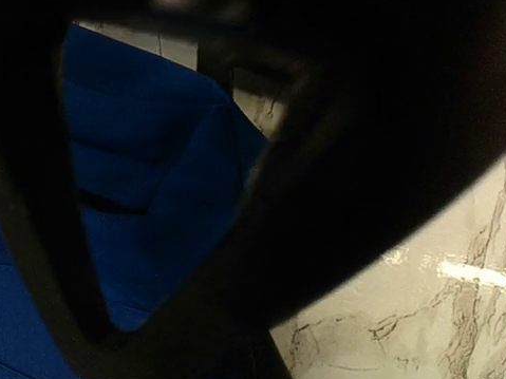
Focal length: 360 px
- Give me the depth of the royal blue garment at pixel (164, 146).
[A] 27.0 centimeters
[B] 91.0 centimeters
[C] 14.7 centimeters
[D] 49.6 centimeters
- C
- Looking at the image, how far left or right of the fingertips is the royal blue garment at pixel (164, 146)?
[A] right 2.5 centimeters
[B] left 2.5 centimeters
- B
- Please report the up or down distance, in the wrist camera image, between the gripper's pointing line and the royal blue garment at pixel (164, 146).
[A] up 2.3 centimeters
[B] down 2.3 centimeters
- A
